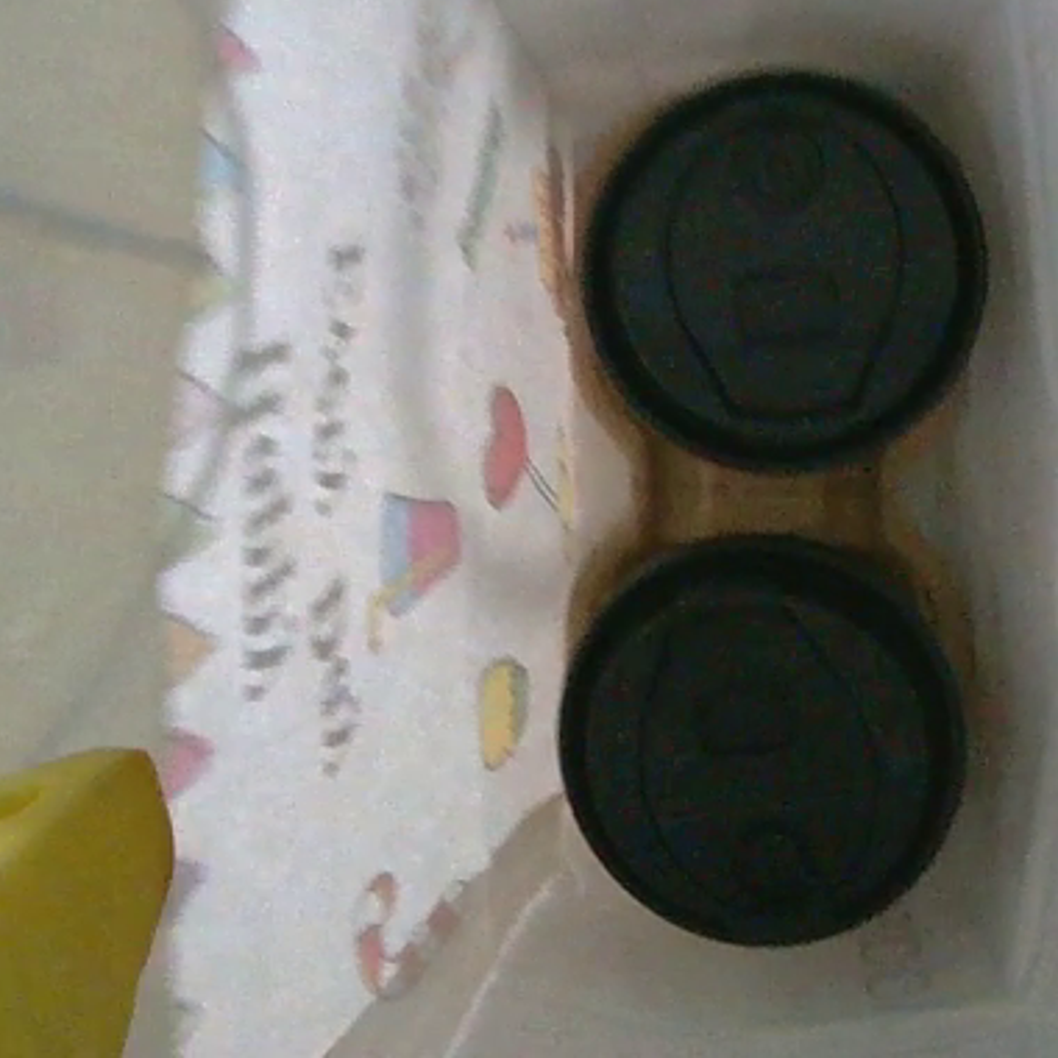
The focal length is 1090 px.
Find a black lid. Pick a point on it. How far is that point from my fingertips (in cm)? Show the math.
Where the fingertips would meet: pixel (638, 805), depth ≈ 9.3 cm
Black lid: pixel (764, 716), depth ≈ 22.4 cm
Ahead = object depth - fingertip depth = 22.4 - 9.3 = 13.1 cm
Right of the fingertips ≈ 2.8 cm
Down from the fingertips ≈ 3.0 cm
Distance = sqrt(ahead^2 + right^2 + down^2) = sqrt(13.1^2 + 2.8^2 + 3.0^2) = 13.7 cm
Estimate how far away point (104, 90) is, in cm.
10.9
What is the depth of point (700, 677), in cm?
22.6
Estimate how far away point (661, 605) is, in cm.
22.9
